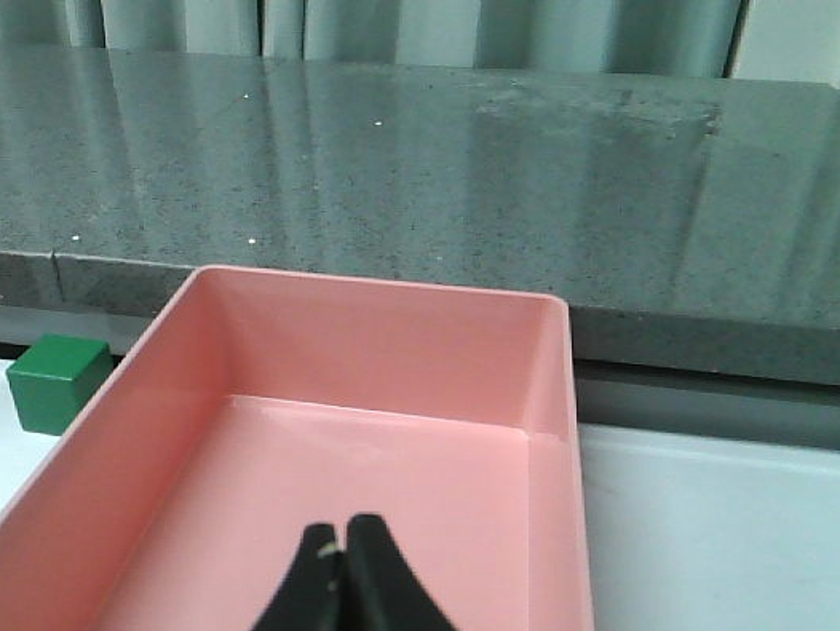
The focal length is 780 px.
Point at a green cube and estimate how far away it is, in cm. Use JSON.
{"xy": [53, 379], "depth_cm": 50.5}
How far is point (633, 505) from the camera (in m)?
0.483
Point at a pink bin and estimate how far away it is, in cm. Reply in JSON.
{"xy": [285, 400], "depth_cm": 55.9}
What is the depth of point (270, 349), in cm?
53.9
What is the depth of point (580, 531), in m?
0.330
